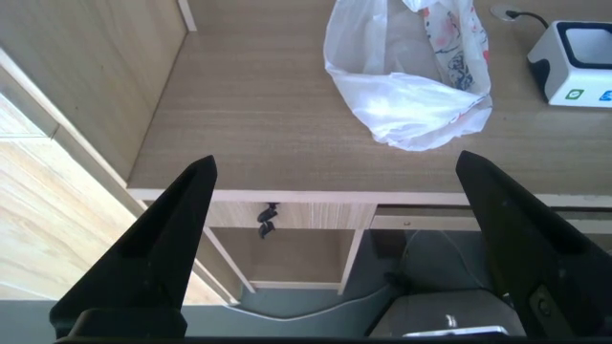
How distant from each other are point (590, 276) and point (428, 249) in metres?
1.104

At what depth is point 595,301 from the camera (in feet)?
0.221

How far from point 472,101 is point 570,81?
178mm

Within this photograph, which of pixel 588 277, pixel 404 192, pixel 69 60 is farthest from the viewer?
pixel 404 192

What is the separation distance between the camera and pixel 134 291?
0.248 ft

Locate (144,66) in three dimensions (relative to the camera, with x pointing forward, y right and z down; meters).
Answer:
(0.439, -0.219, -0.158)

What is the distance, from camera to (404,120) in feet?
1.275

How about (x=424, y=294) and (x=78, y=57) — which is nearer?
(x=78, y=57)

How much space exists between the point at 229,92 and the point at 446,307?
0.921m

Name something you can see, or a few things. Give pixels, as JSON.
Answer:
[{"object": "bag", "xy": [411, 67]}]

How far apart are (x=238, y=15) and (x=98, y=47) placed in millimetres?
325

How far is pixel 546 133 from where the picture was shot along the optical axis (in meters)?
0.439

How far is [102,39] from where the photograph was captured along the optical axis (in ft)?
1.157

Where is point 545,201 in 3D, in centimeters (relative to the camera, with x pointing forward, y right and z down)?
(39.5, 30.0, 2.5)

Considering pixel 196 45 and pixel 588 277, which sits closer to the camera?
pixel 588 277

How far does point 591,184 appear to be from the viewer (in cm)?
39.2

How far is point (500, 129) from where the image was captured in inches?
17.47

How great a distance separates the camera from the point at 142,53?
43.0cm
